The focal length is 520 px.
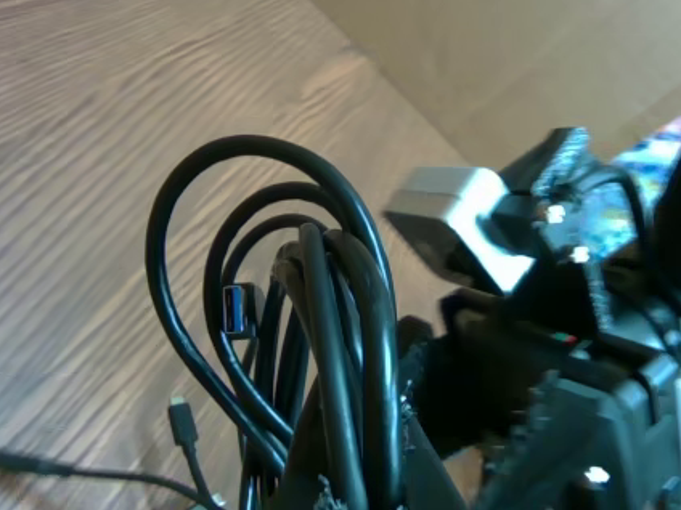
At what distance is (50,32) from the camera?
441mm

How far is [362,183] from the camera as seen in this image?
25.23 inches

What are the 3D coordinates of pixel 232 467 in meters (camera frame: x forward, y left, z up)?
(0.349, 0.071, -0.140)

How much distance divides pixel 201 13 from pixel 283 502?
637 millimetres

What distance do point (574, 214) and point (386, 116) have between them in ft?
2.147

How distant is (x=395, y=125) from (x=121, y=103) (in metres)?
0.440

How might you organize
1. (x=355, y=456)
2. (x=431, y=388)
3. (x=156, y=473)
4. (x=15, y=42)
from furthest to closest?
(x=15, y=42) → (x=156, y=473) → (x=431, y=388) → (x=355, y=456)

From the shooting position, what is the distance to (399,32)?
2.684ft

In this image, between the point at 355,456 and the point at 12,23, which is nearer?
the point at 355,456

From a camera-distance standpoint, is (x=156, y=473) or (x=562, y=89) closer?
(x=156, y=473)

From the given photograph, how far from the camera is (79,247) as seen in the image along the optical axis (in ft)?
1.184

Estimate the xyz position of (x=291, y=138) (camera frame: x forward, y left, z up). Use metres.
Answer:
(0.591, 0.054, 0.131)

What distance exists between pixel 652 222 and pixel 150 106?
418 mm

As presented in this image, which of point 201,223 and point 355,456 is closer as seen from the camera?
point 355,456

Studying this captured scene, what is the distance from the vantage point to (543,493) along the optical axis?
0.142m

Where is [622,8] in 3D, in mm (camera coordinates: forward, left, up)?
(712, -404, 353)

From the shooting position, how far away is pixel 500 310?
200 mm

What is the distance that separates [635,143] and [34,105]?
0.818 meters

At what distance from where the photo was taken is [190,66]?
540 mm

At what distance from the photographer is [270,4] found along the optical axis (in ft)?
2.392

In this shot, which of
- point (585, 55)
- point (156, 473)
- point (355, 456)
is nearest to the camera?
point (355, 456)

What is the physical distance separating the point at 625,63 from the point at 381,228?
1.570 ft

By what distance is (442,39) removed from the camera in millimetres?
805
